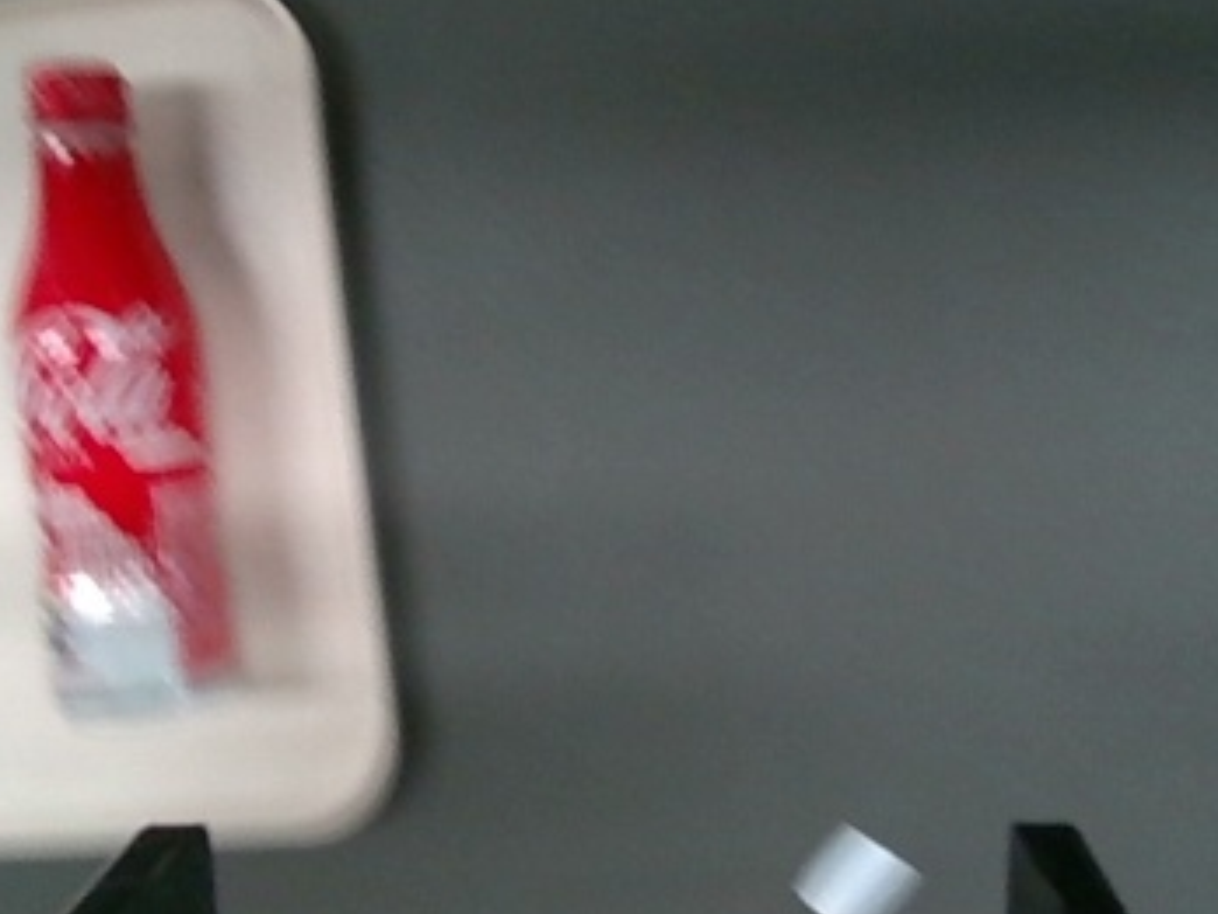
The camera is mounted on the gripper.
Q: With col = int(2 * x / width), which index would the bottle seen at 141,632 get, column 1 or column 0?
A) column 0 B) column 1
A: A
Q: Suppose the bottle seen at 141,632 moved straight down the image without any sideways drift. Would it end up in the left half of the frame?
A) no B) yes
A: B
